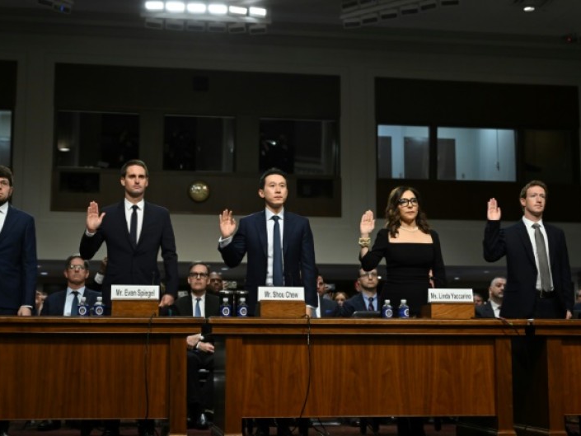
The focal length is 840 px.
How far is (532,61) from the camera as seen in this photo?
42.1ft

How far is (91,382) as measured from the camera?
12.7 ft

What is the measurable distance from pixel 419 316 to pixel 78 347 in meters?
1.77

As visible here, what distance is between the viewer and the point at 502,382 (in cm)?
414

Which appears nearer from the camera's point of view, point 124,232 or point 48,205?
point 124,232

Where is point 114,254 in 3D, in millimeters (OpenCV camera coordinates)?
(-982, 202, 4637)

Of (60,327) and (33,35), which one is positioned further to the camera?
(33,35)

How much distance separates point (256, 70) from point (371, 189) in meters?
2.42

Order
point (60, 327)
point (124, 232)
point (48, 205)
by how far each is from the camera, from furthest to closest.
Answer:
point (48, 205) > point (124, 232) > point (60, 327)

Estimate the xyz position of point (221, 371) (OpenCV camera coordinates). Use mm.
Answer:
(-337, 747, 4068)

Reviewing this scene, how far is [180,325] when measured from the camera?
12.8ft

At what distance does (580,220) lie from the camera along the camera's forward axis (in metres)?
12.7

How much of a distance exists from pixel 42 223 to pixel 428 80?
600cm

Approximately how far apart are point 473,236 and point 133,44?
569 centimetres

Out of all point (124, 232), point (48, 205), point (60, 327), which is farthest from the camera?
point (48, 205)

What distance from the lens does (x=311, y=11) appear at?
11743 mm

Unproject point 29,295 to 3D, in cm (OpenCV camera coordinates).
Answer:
(-143, 42, 454)

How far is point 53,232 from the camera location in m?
11.5

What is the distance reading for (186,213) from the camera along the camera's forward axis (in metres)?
11.9

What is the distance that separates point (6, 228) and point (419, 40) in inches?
354

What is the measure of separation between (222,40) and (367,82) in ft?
7.29

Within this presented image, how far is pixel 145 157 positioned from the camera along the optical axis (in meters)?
11.9

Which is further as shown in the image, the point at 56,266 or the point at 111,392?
the point at 56,266
